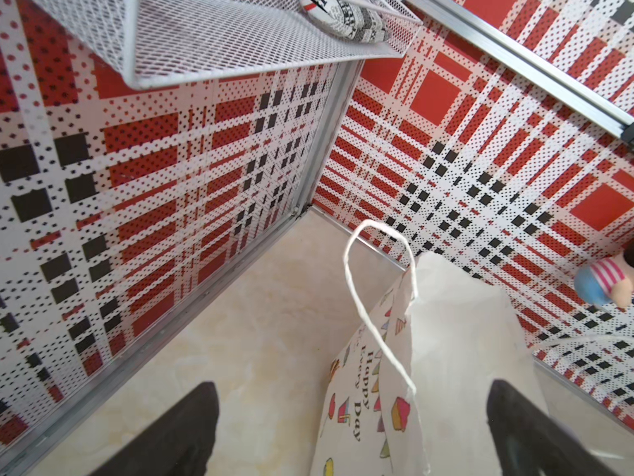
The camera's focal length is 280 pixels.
1. What's the as-the-crow-flies distance from the spot at [515, 421] to the spot at [532, 266] (meters)? Number only.
0.655
2. Which of the spot at [515, 421] or the spot at [32, 300] is the shorter distance from the camera?
spot at [515, 421]
3. What's the z-distance of the spot at [249, 124] from the camera (meters)? Number only.
0.391
4. How far is the spot at [532, 266] from me, looking through this camera (meters)? Number only.
0.567
5. Is the spot at [104, 182] at less than 0.6 m from the camera? (yes/no)
Yes.
6. What is the direct line distance between the spot at [249, 124] and the spot at [248, 215] (meters)? Number only.
0.198
7. Checking: how far is the spot at [505, 130] from my camera right now (meters)? Number only.
0.468
8. Give me the depth of the spot at [248, 215]. (in meters) Number only.
0.556
